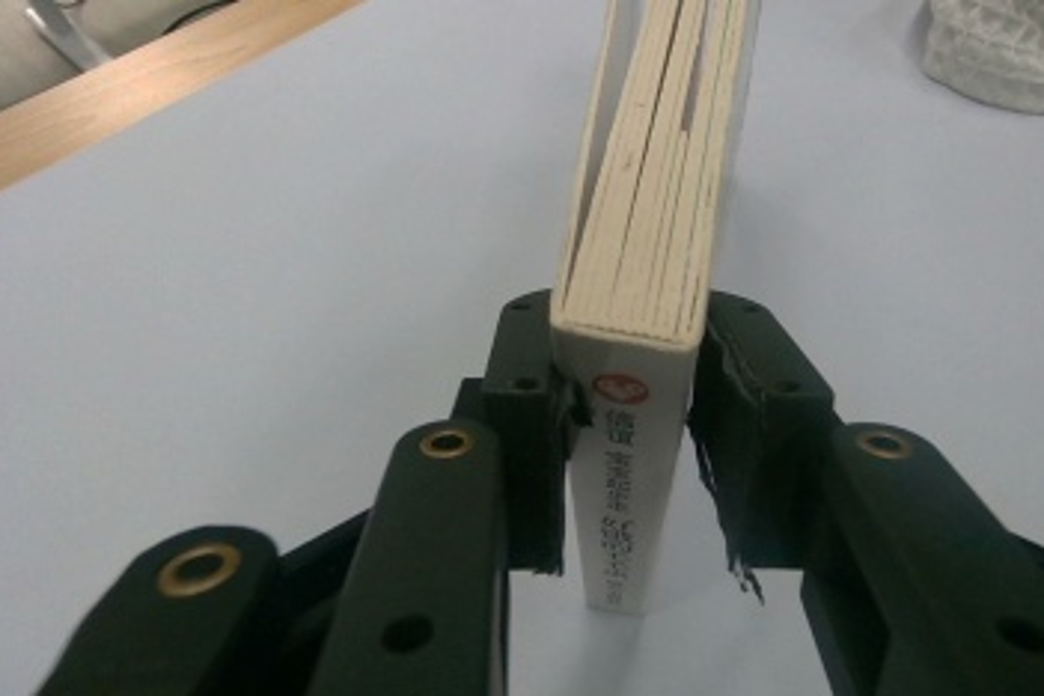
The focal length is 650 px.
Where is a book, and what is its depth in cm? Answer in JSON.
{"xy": [673, 60], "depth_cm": 9.6}
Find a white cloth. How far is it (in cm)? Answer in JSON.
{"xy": [1006, 52], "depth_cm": 28.7}
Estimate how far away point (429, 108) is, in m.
0.296
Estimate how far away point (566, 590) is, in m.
0.177
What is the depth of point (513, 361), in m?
0.087
